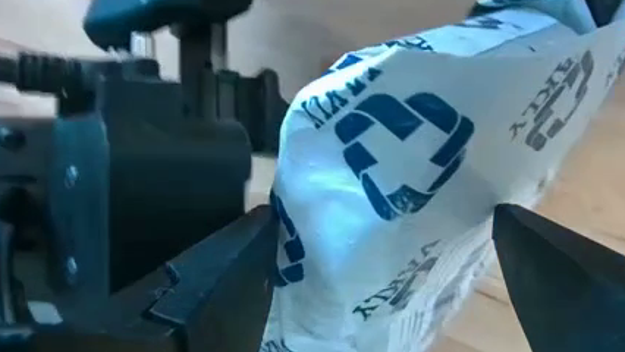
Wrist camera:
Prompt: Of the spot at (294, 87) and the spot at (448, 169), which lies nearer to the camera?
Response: spot at (448, 169)

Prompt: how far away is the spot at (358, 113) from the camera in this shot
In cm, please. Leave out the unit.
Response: 8.7

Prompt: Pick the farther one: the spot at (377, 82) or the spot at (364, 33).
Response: spot at (364, 33)

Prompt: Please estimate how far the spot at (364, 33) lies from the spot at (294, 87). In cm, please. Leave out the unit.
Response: 4.8

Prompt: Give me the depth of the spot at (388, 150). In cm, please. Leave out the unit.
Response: 8.9

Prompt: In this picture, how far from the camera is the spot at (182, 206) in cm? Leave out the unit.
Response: 10.3

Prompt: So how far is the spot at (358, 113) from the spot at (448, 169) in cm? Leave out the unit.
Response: 2.2

